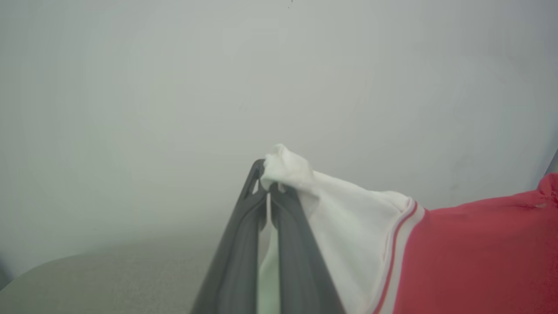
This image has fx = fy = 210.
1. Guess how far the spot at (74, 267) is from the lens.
355 mm
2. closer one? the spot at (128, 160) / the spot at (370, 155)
the spot at (128, 160)
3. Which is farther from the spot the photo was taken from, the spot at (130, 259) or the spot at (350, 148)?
the spot at (350, 148)
